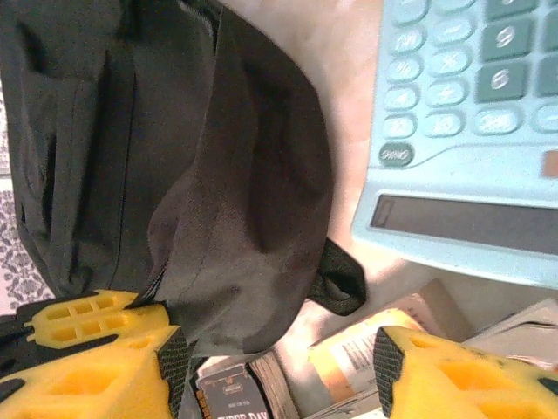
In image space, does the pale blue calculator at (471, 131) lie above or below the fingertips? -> The pale blue calculator at (471, 131) appears above the fingertips in the picture.
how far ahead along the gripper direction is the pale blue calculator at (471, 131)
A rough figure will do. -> Estimated 8 centimetres.
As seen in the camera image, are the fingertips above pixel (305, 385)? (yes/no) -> Yes.
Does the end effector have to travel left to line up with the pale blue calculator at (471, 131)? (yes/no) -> no
